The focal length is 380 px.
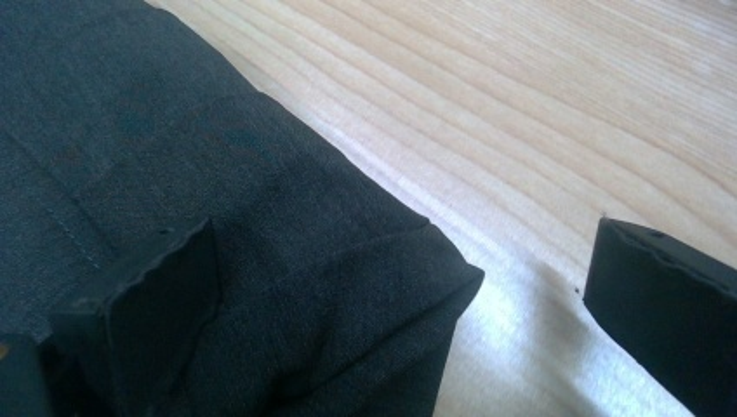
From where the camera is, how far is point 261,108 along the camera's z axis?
11.0cm

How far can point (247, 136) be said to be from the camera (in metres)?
0.102

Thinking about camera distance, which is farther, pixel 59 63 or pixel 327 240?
pixel 59 63

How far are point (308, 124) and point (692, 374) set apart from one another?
0.396 feet

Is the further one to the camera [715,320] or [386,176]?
[386,176]

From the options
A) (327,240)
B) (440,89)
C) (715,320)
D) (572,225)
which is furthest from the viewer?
(440,89)

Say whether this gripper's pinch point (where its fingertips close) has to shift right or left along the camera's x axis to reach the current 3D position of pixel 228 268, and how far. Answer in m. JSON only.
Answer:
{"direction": "left", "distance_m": 0.042}

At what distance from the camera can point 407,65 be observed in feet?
0.472

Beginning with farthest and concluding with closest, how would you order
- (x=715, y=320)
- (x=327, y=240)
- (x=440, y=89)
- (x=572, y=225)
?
(x=440, y=89)
(x=572, y=225)
(x=327, y=240)
(x=715, y=320)

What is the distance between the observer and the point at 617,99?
0.129 metres

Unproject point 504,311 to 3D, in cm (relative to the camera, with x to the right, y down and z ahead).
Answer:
(3.8, 2.9, 10.5)

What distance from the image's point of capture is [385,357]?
0.083m

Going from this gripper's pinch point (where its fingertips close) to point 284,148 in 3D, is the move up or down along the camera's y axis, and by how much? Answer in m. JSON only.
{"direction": "up", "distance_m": 0.022}

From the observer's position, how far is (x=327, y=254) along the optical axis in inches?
3.52

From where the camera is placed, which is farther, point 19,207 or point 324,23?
point 324,23

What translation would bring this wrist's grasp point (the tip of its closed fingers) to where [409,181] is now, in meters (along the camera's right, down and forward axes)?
(0.005, -0.015, 0.011)

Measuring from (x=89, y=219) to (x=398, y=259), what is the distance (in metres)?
0.078

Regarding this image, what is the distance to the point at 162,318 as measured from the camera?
6.6cm

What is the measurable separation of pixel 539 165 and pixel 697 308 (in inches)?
2.60

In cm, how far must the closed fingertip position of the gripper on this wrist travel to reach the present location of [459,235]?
1.9

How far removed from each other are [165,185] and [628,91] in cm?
15.1

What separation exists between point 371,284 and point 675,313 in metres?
0.058

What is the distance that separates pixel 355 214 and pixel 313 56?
84 millimetres

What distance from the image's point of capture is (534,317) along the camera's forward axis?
0.339 ft

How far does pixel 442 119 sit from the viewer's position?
0.132 m

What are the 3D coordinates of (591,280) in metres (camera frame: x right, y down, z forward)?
(0.050, 0.016, 0.084)

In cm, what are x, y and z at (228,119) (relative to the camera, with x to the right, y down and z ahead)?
(-3.9, -2.5, 10.5)
